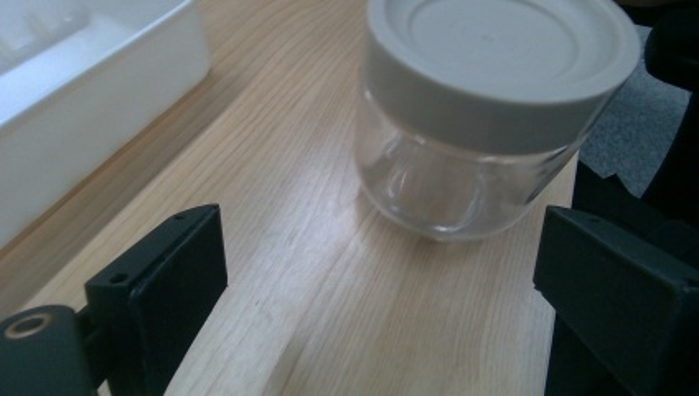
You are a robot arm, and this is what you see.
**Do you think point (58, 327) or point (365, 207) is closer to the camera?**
point (58, 327)

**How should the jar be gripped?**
gently, around its sides

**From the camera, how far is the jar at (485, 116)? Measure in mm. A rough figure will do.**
91 mm

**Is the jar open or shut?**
The jar is shut with a lid.

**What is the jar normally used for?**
storing small items or food

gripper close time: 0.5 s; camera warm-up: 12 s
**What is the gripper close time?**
0.5 s

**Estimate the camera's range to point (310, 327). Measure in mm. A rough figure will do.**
141 mm

